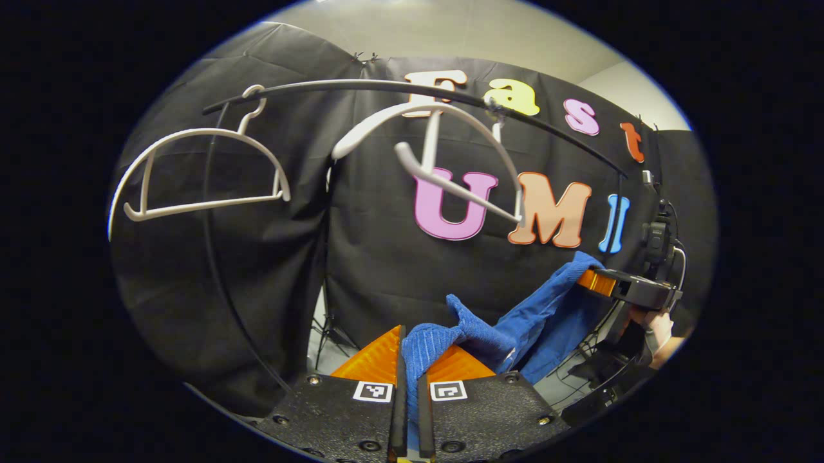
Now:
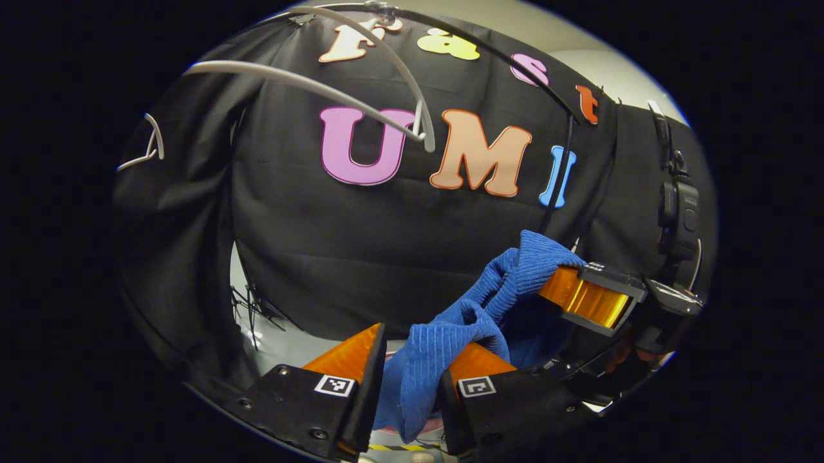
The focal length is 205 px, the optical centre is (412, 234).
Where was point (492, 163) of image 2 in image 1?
[559, 219]
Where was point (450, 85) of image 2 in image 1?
[521, 146]
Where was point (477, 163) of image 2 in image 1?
[547, 220]
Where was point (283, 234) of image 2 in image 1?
[374, 276]
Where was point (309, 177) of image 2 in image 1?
[402, 229]
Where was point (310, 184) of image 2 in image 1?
[405, 235]
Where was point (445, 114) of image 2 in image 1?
[520, 177]
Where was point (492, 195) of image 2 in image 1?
[559, 247]
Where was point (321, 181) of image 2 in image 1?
[413, 233]
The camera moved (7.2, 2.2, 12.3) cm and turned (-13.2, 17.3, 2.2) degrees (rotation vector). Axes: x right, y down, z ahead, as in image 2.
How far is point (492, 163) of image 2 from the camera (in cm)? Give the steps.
In image 1: (559, 219)
Lens distortion: too large to triangulate
Estimated depth: about 56.8 cm
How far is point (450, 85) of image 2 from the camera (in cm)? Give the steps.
In image 1: (521, 146)
Lens distortion: too large to triangulate
Estimated depth: about 47.5 cm
